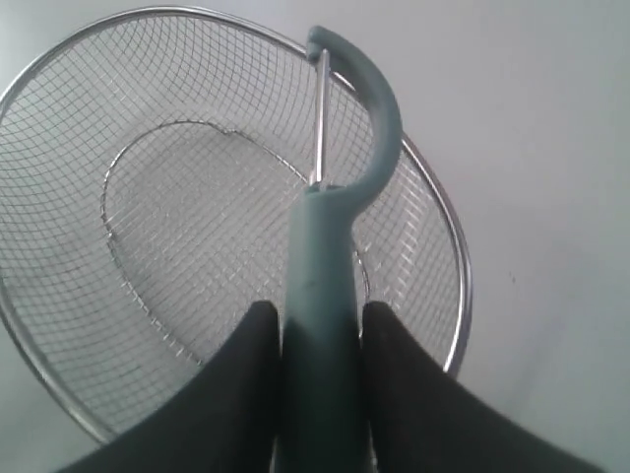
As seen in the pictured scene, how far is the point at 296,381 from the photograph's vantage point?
0.101 metres

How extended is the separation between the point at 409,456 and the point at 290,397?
4.6 centimetres

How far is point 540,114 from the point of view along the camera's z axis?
12.87 inches

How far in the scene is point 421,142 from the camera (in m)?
0.329

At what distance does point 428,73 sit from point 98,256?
0.847ft

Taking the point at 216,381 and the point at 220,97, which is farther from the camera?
the point at 220,97

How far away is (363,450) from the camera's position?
9.7 cm

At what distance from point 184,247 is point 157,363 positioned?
7.1cm

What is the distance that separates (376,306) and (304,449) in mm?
33

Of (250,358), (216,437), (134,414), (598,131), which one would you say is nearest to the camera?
(216,437)

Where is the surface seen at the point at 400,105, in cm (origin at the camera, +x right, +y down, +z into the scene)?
(6.1, -7.8, 34.2)

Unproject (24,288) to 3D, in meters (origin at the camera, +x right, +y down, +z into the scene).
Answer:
(-0.187, 0.046, 0.316)

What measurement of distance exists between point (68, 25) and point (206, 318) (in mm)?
282

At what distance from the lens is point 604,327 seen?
0.271 m

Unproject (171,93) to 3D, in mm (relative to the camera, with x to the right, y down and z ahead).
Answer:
(-101, -88, 347)

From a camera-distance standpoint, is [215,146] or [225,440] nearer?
[225,440]

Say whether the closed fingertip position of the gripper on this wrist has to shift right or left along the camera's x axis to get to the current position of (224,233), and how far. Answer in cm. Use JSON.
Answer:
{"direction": "left", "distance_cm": 5.7}

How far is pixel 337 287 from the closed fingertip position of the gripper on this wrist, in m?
0.020

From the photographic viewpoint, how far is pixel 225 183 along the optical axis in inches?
12.94

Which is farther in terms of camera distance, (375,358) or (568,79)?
(568,79)

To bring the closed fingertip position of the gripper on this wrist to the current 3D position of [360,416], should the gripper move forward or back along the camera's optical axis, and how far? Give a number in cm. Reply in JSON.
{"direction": "back", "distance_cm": 2.1}

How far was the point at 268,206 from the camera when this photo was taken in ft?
1.045

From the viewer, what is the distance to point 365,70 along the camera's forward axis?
168mm

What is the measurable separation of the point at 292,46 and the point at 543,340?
0.219 meters

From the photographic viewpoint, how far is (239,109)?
335 mm

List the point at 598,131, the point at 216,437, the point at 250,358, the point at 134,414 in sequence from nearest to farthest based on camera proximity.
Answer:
the point at 216,437 → the point at 250,358 → the point at 134,414 → the point at 598,131

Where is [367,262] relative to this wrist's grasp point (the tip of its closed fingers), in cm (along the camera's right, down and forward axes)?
(3.3, -0.4, 17.0)
